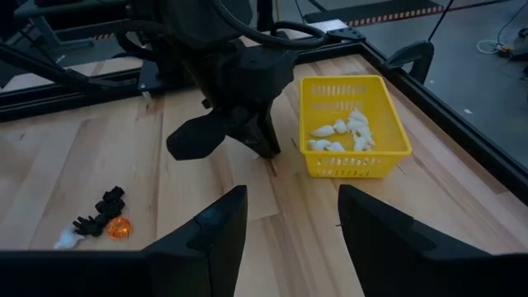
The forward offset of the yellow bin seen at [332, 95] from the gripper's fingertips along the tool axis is 0.297 m.
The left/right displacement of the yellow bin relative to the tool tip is 0.085 m right.
